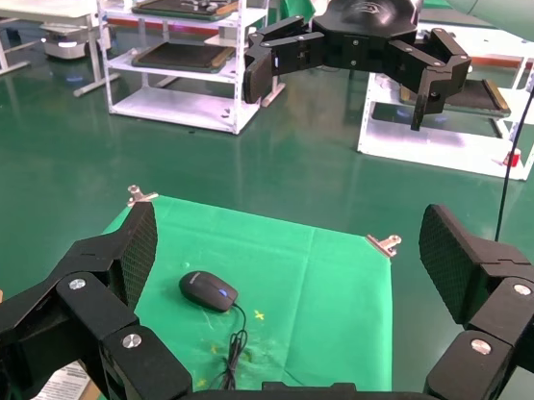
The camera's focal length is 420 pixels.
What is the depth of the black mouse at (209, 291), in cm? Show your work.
Actual size: about 9.9 cm
Edge pixels: (182, 278), (233, 303)
Apparent size = sqrt((233 - 182)^2 + (303 - 278)^2) = 57 px
Depth = focal length * actual size / apparent size = 420 * 9.9 / 57 = 72.9 cm
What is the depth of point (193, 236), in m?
0.873
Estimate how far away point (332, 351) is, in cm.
66.2
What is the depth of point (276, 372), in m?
0.625
